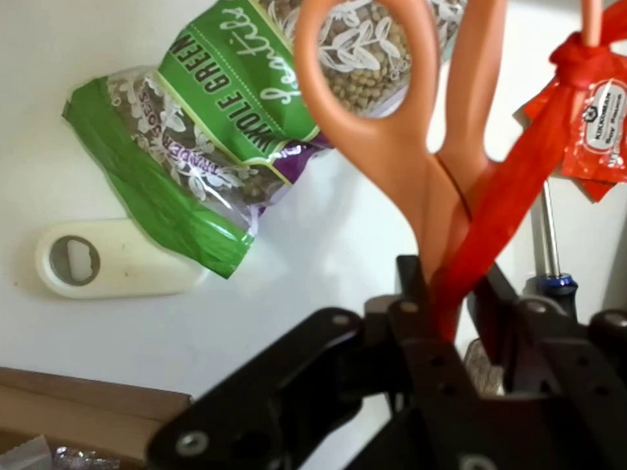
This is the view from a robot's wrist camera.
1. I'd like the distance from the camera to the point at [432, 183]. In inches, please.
roughly 5.4 in
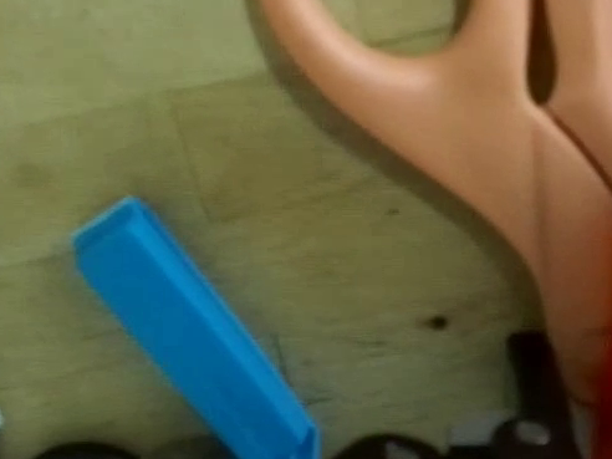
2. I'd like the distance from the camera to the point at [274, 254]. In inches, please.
roughly 6.5 in
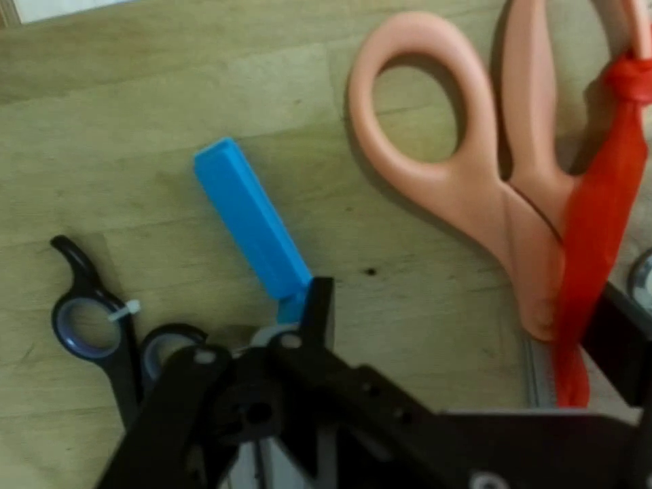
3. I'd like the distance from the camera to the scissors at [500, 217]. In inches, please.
roughly 5.9 in
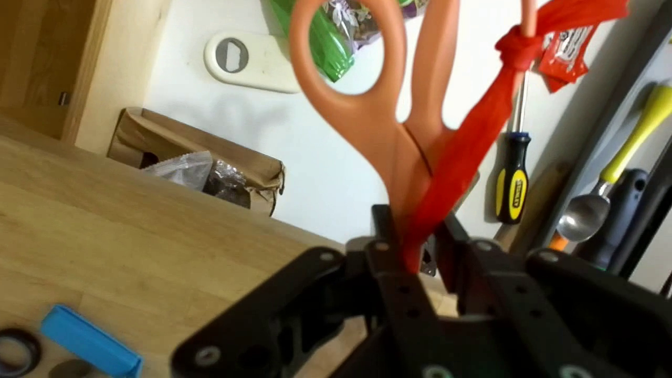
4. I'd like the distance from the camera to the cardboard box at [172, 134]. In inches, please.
roughly 14.2 in
